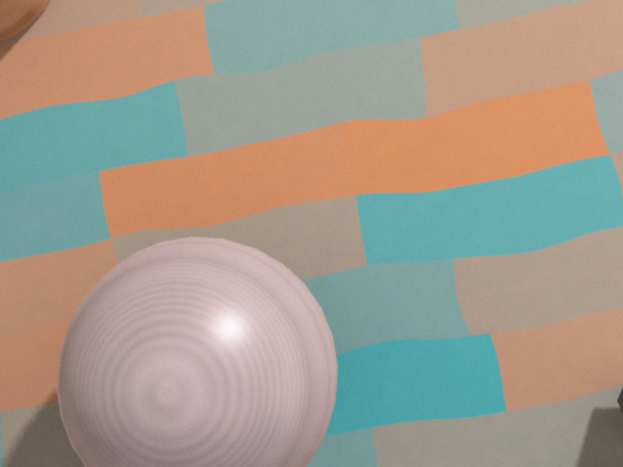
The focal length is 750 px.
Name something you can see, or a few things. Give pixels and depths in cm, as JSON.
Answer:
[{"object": "ball", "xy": [198, 362], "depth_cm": 9.0}]

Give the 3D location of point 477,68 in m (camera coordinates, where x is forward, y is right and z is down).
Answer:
(0.130, 0.028, -0.028)

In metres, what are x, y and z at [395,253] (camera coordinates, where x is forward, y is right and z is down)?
(0.129, 0.014, 0.003)

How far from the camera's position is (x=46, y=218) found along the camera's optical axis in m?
0.132

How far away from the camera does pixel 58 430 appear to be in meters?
0.130

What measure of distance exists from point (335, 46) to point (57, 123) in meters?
0.051

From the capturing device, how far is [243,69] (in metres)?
0.132

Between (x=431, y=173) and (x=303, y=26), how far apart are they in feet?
0.112

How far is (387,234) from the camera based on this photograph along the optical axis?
0.423 feet

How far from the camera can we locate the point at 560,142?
12.8 cm

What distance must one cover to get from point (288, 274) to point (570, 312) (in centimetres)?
5.1

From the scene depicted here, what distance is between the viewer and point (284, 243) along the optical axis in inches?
5.11

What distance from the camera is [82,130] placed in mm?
133

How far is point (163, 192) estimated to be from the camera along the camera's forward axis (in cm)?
13.1

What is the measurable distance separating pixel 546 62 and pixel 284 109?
0.148ft
